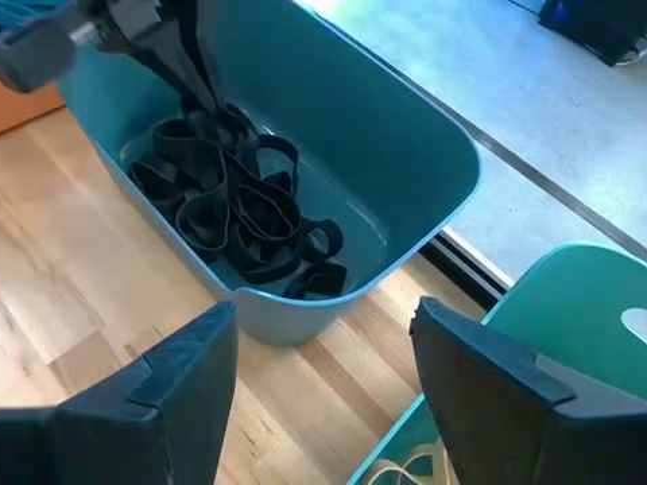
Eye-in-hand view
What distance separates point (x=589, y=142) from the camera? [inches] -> 76.7
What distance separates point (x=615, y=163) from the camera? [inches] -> 74.9
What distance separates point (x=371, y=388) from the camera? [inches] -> 12.4
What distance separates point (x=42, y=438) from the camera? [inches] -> 1.3
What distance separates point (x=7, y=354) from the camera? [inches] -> 10.7
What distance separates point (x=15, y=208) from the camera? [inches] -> 12.9
